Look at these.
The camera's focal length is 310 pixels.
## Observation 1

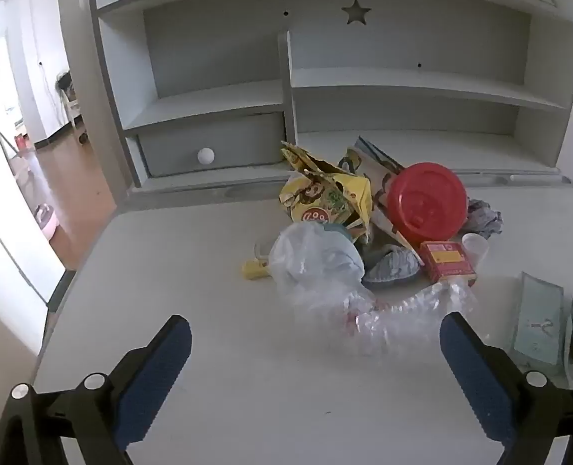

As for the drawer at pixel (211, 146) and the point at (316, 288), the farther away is the drawer at pixel (211, 146).
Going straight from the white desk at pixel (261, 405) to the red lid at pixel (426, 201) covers 9.0 inches.
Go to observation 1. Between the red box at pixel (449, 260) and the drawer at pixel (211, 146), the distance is 13.8 inches.
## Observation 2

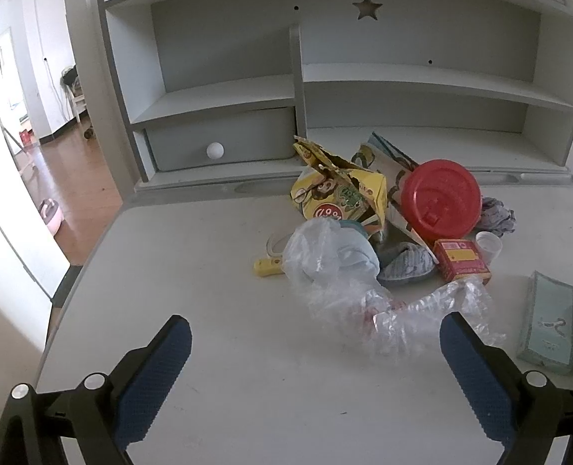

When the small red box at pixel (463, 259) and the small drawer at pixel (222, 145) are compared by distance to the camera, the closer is the small red box.
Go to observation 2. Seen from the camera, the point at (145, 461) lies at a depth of 6.1 inches.
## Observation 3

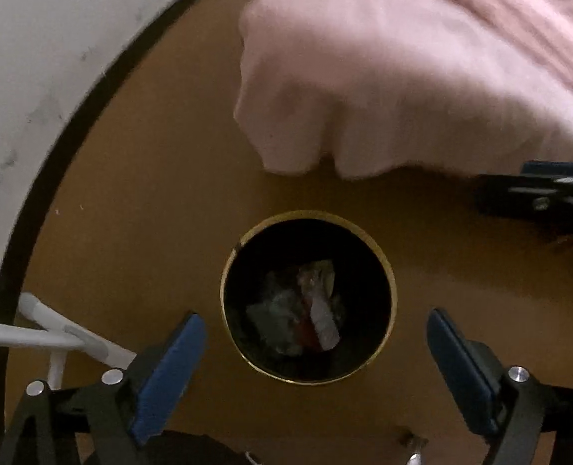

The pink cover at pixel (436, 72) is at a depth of 12.8 inches.
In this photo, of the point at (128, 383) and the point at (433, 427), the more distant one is the point at (433, 427).
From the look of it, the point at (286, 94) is 15.3 inches from the camera.
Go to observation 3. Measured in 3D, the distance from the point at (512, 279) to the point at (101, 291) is 42.0 inches.
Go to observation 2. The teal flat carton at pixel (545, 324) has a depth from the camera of 7.2 inches.
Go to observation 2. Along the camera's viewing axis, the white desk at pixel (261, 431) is 6.9 inches out.
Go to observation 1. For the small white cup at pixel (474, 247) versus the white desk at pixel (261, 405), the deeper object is the small white cup.
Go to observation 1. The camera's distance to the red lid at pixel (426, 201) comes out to 10.6 inches.
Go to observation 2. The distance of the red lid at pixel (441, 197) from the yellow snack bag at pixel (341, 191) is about 3.9 inches.
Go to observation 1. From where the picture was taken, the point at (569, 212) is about 12.0 inches away.
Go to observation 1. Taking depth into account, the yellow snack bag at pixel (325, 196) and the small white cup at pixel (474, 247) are 6.4 inches apart.
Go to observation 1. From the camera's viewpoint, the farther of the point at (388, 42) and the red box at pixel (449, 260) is the point at (388, 42).
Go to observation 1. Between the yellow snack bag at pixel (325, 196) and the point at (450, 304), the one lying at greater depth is the yellow snack bag at pixel (325, 196).
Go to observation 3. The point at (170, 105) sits 31.9 inches from the camera.
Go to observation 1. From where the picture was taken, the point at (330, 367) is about 8.3 inches away.
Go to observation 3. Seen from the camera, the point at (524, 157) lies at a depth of 15.7 inches.
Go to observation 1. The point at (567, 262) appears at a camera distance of 9.5 inches.
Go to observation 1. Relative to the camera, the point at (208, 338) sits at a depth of 9.5 inches.
